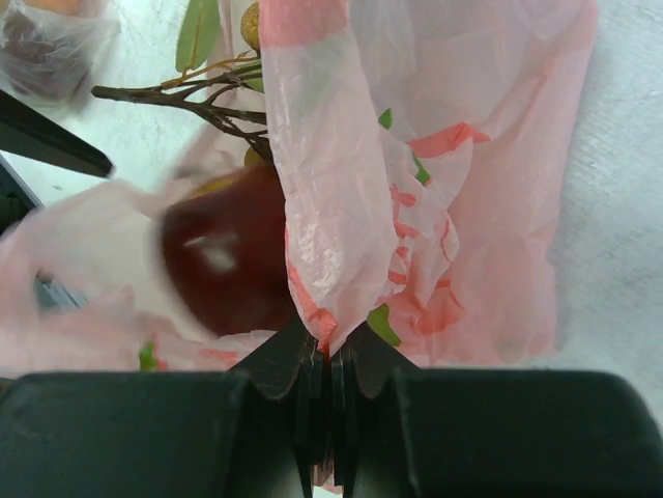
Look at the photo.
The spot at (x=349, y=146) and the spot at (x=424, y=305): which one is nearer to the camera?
spot at (x=349, y=146)
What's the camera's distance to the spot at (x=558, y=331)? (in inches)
8.7
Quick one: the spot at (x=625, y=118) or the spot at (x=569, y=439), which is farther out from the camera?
spot at (x=625, y=118)
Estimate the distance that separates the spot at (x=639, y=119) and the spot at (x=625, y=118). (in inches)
0.2
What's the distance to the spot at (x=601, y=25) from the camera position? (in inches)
7.8
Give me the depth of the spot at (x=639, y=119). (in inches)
7.6
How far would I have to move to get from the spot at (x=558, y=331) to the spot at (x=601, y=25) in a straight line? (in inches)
6.2
